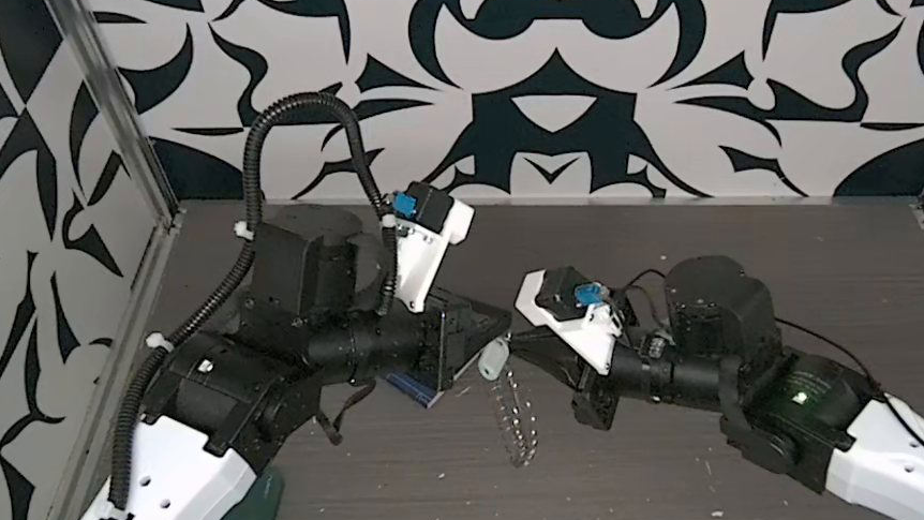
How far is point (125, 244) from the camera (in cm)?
111.9
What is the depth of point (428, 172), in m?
1.233
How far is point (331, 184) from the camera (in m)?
1.237
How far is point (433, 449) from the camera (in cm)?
100.7
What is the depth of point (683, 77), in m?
1.116
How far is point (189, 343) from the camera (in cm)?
49.7
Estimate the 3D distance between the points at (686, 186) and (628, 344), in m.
0.698
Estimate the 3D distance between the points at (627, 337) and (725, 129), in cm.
64.7
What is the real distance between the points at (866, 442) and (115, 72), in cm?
101.9
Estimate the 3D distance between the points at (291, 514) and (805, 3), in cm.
87.8
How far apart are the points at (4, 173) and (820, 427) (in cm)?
87.8
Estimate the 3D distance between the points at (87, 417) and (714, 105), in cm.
94.4
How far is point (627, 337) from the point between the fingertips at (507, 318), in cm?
10.8
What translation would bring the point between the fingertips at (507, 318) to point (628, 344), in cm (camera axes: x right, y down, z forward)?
9.3, 1.7, -6.0
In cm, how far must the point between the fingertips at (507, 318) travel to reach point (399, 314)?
11.8
